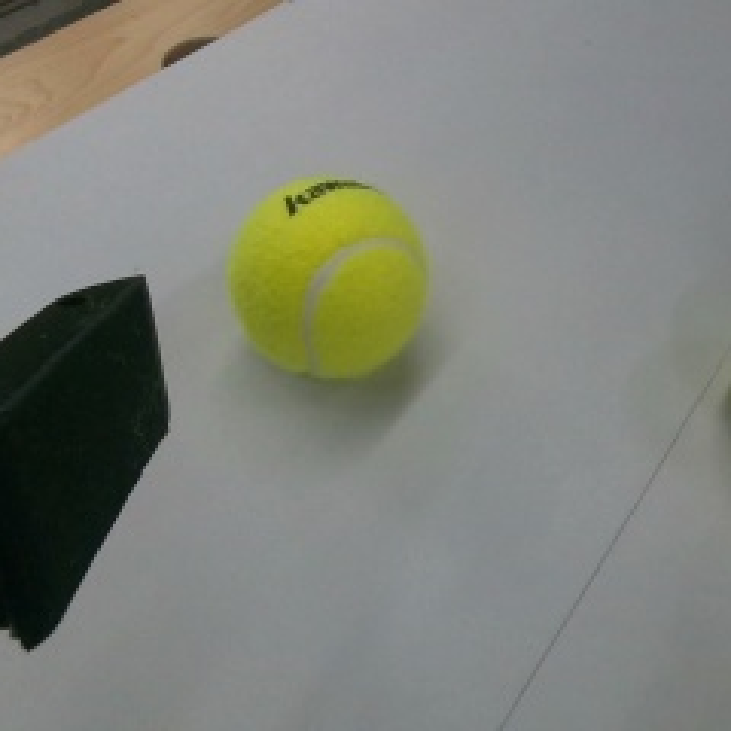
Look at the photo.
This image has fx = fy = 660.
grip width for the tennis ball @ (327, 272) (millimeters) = 62
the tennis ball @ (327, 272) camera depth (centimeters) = 19.3
